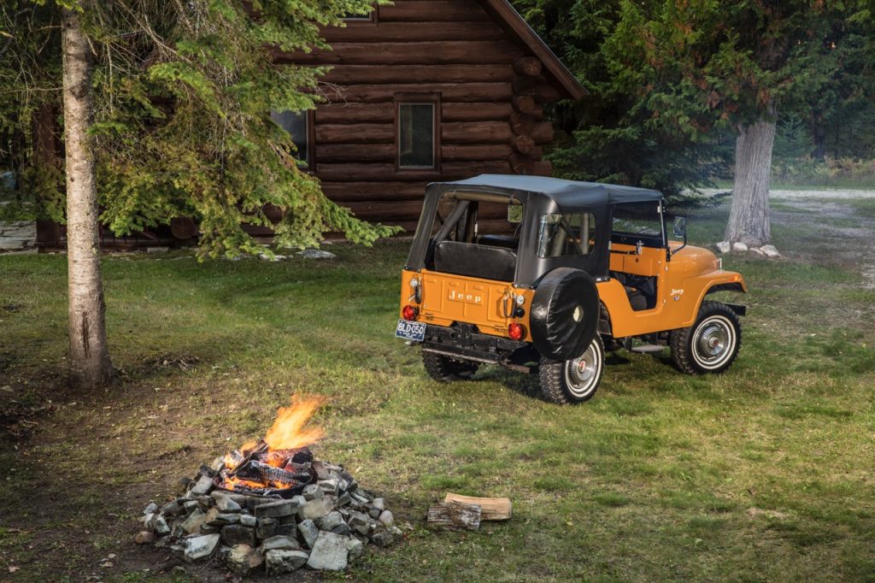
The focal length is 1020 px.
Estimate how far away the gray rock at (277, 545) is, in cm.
703.5
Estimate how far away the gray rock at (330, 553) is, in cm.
699.2
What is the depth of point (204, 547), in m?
7.027
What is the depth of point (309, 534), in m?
7.125
